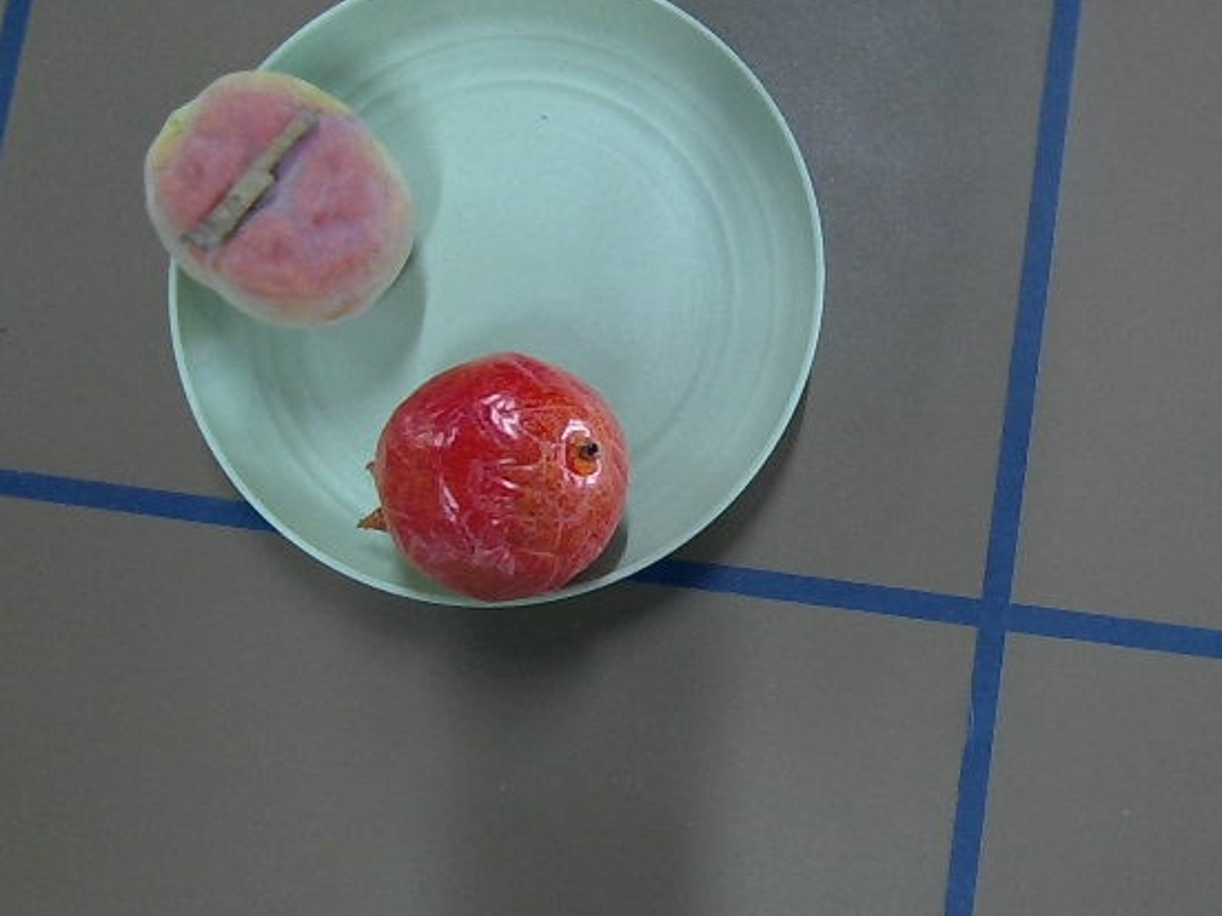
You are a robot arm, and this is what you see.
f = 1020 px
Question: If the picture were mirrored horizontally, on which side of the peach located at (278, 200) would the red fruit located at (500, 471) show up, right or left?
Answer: Left

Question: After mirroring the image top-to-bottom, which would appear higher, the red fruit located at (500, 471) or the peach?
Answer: The red fruit

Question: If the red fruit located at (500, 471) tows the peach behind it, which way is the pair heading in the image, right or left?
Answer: Right

